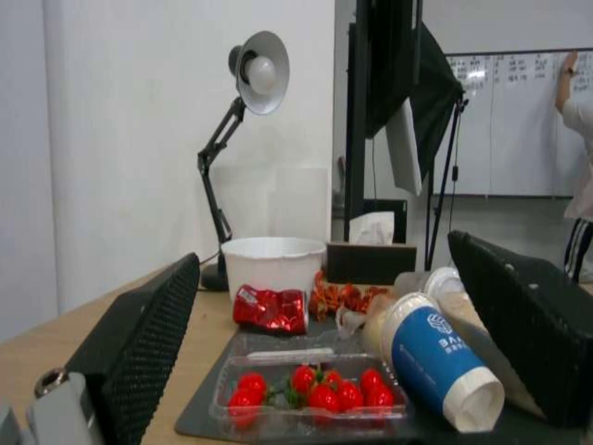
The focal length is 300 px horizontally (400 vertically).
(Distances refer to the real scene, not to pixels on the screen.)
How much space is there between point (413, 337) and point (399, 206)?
2508 mm

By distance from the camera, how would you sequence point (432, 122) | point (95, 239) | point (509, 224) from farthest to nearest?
point (509, 224) → point (432, 122) → point (95, 239)

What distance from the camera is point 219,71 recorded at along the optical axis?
0.87m

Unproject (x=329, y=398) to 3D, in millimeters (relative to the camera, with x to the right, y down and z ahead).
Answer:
(32, 126, 299)

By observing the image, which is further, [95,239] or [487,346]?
[95,239]

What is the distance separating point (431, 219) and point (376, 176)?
0.58 metres

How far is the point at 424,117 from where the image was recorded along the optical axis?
132.0 centimetres

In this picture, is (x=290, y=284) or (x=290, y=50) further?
(x=290, y=50)

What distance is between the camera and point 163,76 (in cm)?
88.4

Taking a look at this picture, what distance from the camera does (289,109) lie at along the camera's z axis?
2.799ft

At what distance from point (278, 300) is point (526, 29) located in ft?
9.50

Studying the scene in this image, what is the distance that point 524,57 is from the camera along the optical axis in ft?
7.60

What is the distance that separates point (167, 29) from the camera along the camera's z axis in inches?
34.20

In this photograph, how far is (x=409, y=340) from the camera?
0.33 m

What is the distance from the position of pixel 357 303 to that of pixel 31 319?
0.95 m

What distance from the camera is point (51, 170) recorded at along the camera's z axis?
91.2 centimetres

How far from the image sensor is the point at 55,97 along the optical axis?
920mm

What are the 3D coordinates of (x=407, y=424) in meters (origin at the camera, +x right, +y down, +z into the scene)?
(0.112, 0.149, 0.305)

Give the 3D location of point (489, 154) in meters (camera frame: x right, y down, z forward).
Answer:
(1.534, -0.449, 2.392)

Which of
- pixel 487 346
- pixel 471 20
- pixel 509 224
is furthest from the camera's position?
pixel 509 224

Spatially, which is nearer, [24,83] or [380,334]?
[380,334]

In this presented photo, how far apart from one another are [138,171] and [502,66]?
104.92 inches

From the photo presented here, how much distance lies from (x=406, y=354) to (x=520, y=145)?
2.67 meters
